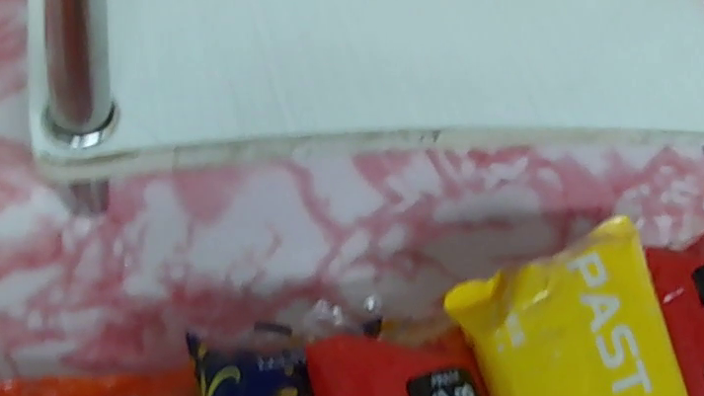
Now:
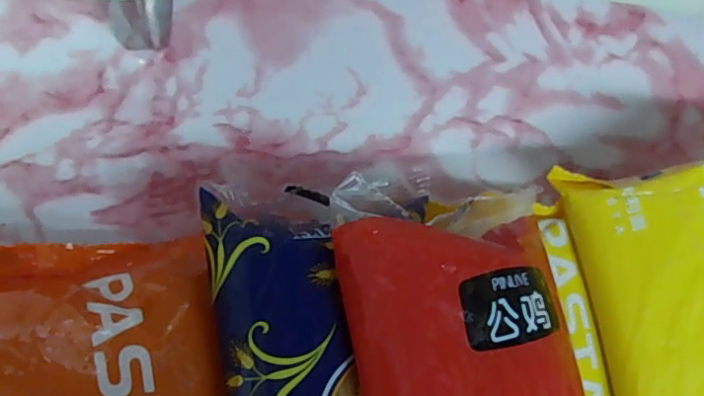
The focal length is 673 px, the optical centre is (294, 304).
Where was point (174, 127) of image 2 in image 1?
[122, 282]
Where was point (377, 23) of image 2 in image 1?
[290, 178]
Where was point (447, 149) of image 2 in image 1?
[353, 286]
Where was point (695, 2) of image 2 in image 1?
[571, 126]
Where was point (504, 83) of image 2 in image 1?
[402, 221]
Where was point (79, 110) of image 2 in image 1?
[43, 268]
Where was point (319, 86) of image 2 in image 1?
[241, 240]
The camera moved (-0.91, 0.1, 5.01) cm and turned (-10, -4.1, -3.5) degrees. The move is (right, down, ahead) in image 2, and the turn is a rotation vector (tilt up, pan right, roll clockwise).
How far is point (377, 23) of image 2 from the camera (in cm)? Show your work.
Match in image 1: (290, 178)
Lens distortion: too large to triangulate
Depth by eye ~ 26.4 cm
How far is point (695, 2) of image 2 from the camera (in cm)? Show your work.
Match in image 1: (571, 126)
Lens distortion: too large to triangulate
Depth by eye ~ 23.1 cm
